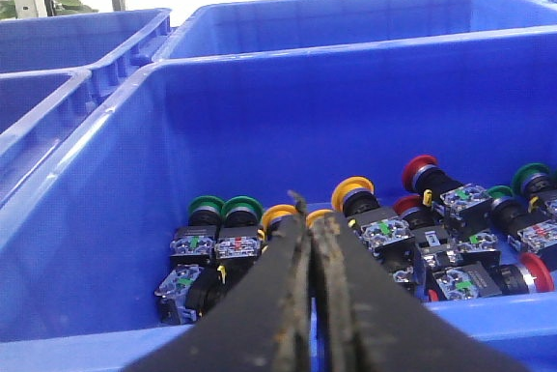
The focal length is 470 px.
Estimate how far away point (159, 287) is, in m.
0.35
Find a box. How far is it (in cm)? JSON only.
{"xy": [431, 13], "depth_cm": 72.5}
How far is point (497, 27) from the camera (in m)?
0.63
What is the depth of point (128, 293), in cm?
30.9
